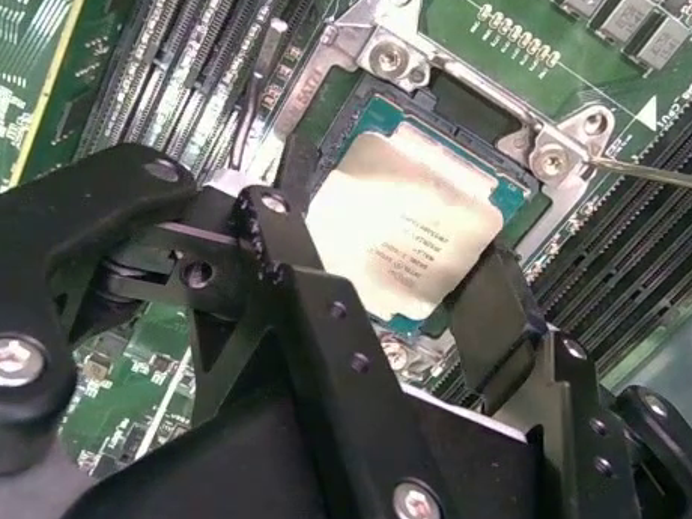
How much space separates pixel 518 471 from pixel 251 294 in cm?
5.0

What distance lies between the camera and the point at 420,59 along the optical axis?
132mm

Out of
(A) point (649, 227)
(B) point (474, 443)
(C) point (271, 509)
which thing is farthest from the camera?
(A) point (649, 227)

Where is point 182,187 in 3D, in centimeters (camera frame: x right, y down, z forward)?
(-2.8, -1.3, 10.4)

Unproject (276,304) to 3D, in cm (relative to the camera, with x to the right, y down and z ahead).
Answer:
(-1.1, 0.7, 9.0)

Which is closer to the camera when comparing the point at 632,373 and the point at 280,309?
the point at 280,309

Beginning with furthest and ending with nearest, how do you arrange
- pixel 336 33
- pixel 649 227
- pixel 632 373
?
pixel 632 373 → pixel 649 227 → pixel 336 33

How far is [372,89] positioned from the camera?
13.7 centimetres

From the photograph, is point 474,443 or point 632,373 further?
point 632,373

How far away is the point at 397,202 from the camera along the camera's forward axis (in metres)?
0.145

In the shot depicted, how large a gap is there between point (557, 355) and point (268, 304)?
56mm

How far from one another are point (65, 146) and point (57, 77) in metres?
0.030

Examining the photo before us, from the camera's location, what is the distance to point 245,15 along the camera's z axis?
13.3 centimetres

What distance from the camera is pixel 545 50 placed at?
0.444 ft

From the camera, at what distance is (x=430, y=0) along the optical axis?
0.430 ft

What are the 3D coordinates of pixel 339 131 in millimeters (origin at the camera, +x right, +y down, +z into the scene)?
(-2, -31, 142)

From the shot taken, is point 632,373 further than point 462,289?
Yes

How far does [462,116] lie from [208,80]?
6.1cm

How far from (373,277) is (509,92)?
56mm

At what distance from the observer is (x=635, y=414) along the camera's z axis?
10.8 cm

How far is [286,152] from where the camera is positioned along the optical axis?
0.455 feet

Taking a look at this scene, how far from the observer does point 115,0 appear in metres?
0.117

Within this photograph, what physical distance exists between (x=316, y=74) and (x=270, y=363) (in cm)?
7.6
